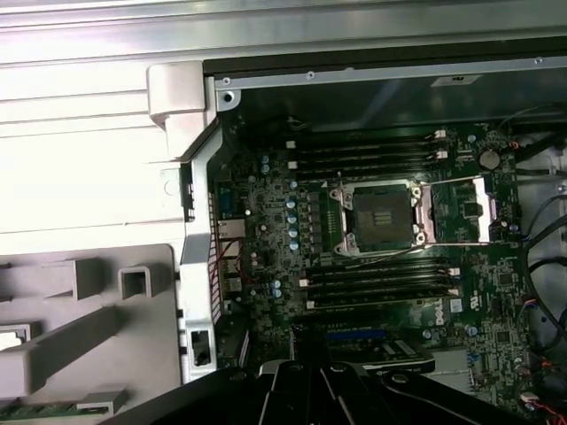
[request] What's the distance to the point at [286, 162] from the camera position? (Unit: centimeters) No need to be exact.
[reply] Roughly 35 cm from the viewpoint.
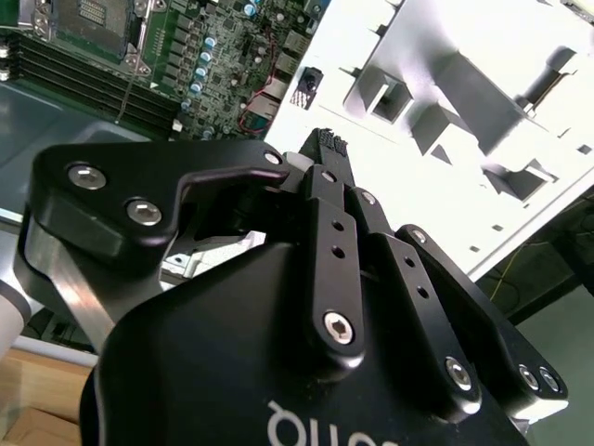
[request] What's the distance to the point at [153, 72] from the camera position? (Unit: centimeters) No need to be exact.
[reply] Roughly 31 cm from the viewpoint.
